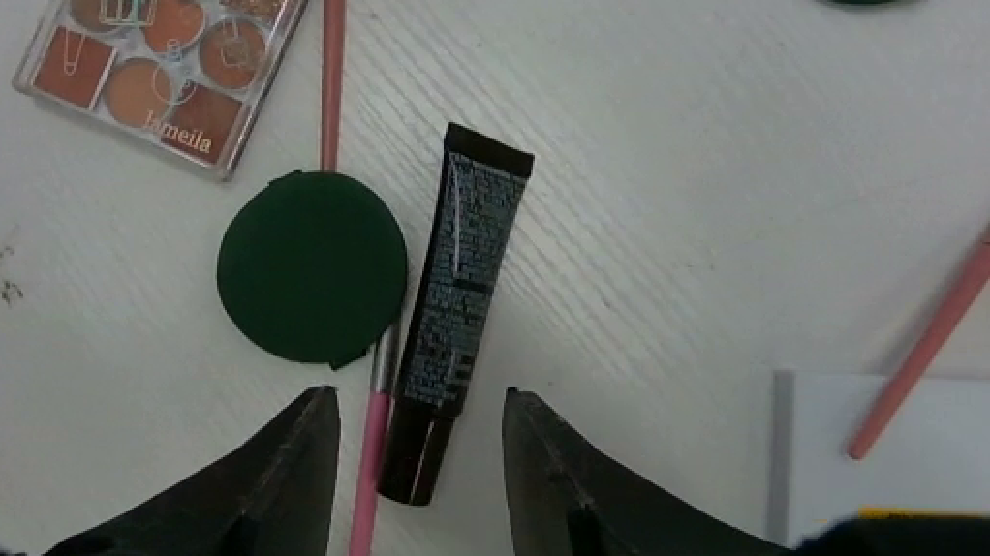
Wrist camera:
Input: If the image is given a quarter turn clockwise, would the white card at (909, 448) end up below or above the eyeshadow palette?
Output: below
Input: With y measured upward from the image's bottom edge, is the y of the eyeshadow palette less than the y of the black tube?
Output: no
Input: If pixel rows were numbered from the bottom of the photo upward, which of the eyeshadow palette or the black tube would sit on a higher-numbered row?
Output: the eyeshadow palette
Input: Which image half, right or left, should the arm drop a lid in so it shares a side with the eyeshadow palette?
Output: left
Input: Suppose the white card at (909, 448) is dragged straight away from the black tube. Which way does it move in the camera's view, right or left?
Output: right
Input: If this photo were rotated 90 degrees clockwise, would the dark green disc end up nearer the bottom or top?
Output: top
